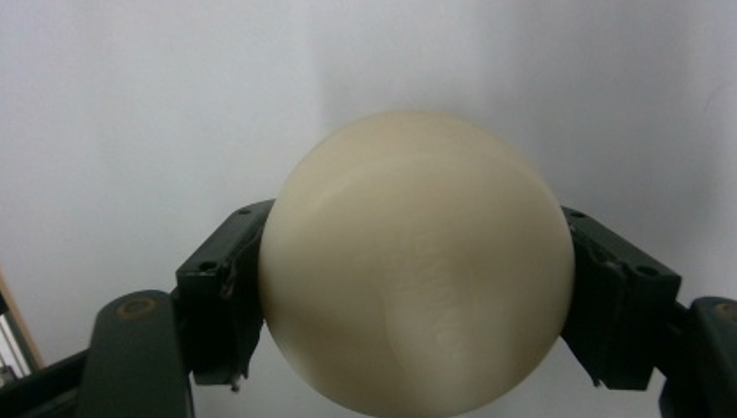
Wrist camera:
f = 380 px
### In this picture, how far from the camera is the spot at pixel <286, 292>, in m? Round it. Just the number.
0.07

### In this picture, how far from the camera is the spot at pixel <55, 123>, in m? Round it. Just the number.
0.14

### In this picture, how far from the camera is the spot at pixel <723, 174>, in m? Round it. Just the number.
0.13

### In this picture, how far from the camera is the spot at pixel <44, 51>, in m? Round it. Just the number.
0.13

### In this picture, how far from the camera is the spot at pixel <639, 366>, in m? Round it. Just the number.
0.07

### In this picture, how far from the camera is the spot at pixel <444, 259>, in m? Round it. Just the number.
0.07

